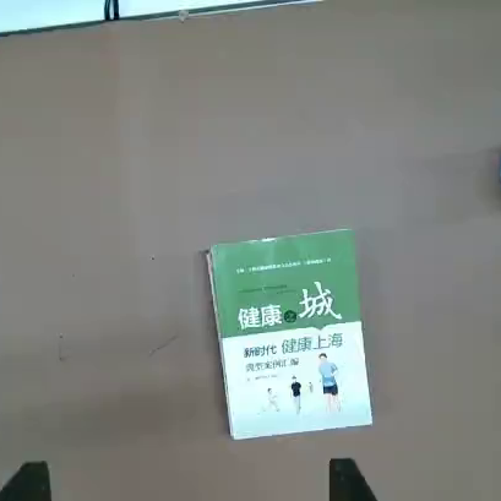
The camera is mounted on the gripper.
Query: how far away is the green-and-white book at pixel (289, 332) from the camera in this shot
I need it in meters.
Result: 0.579 m
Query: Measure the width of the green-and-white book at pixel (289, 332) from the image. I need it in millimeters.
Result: 175 mm
